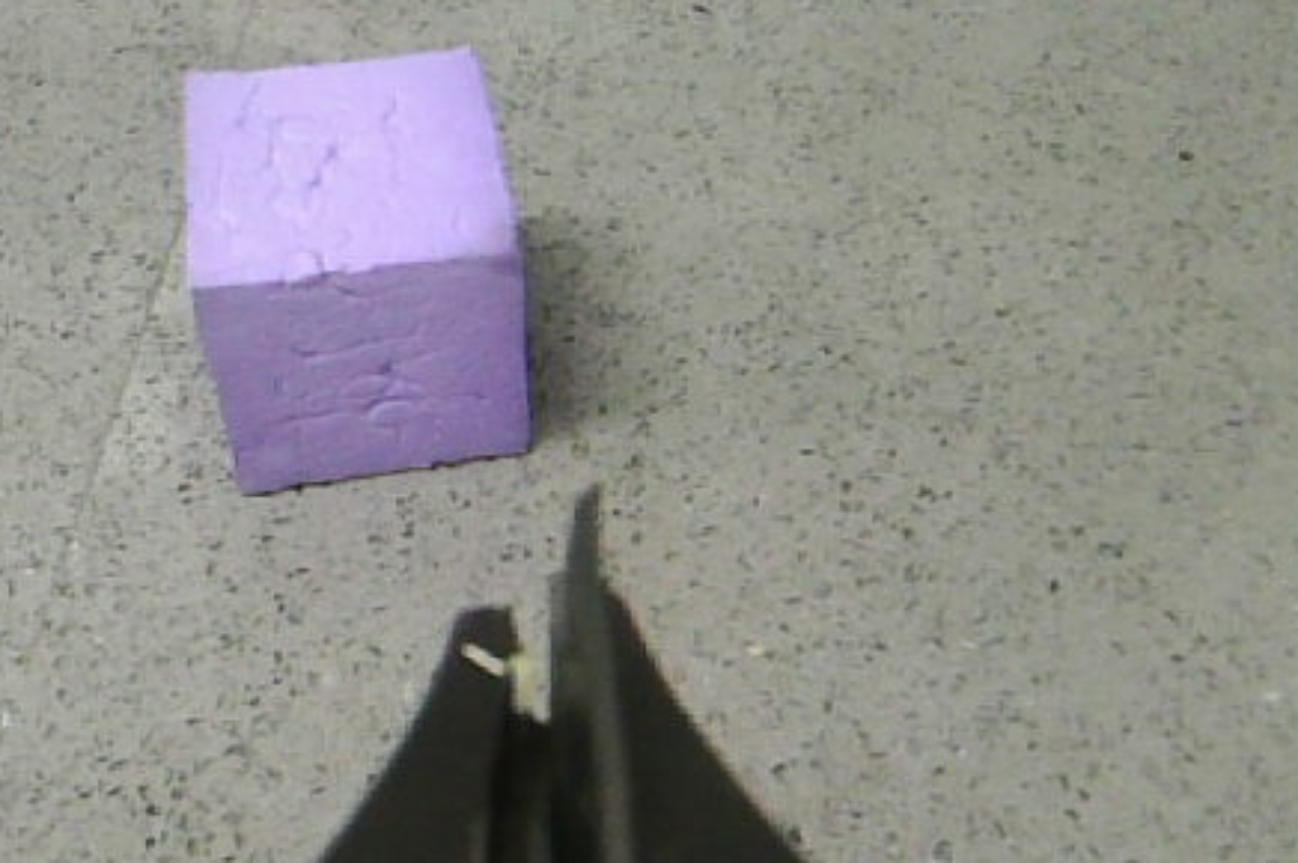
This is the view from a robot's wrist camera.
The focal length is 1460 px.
Not the length, the width: how wide is the purple cube?
1) 2.9cm
2) 5.7cm
-> 2)
Need depth of the purple cube from the camera.
1) 25.6cm
2) 44.4cm
-> 1)
I'm curious how long the purple cube is.
1) 4.1cm
2) 11.3cm
3) 8.1cm
4) 5.7cm
-> 3)
